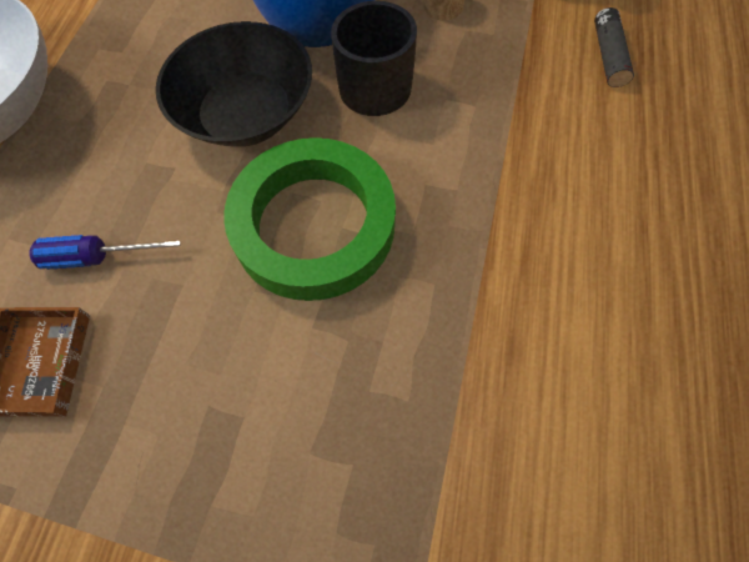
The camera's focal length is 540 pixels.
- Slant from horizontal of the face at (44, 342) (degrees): 0
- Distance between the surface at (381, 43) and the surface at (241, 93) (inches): 4.5
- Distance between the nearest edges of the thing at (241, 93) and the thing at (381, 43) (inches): 0.7
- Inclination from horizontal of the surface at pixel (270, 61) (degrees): 55
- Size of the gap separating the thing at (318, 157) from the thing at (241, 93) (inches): 0.4
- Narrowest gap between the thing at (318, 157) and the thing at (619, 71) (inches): 7.5
